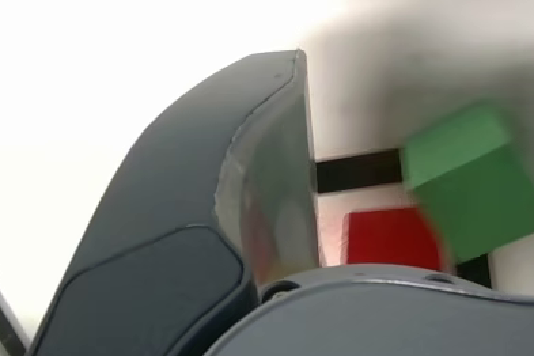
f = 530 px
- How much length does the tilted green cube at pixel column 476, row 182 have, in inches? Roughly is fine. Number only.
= 2
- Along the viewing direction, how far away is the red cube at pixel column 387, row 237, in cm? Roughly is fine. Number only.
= 23
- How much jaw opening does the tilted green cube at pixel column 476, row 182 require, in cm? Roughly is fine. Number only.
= 4
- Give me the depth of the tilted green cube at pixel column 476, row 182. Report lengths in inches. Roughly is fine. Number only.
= 7
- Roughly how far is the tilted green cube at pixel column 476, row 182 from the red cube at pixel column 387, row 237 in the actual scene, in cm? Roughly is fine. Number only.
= 6
